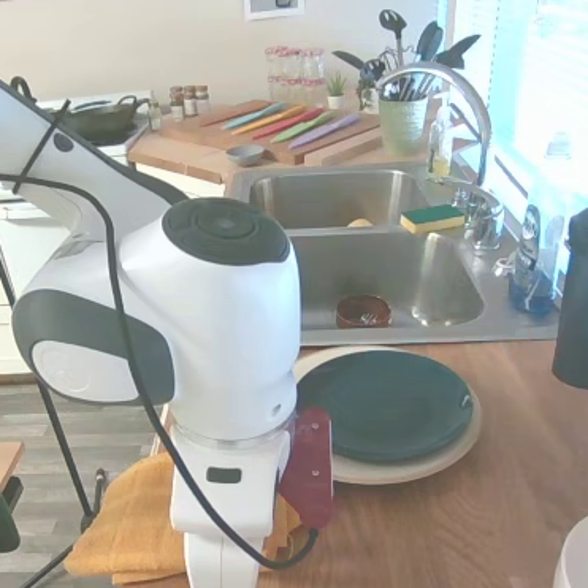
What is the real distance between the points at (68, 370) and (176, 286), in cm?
8.9
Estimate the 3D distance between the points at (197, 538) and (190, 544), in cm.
0.6
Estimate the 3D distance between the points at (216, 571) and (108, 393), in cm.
13.3
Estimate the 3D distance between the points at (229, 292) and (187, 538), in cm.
16.6
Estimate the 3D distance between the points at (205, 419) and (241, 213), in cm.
12.8
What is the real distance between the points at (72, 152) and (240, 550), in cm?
28.9
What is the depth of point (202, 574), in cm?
39.2
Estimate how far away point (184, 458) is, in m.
0.40
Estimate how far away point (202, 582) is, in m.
0.40
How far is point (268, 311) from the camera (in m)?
0.33
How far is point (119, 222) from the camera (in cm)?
40.6
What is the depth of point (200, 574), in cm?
39.2
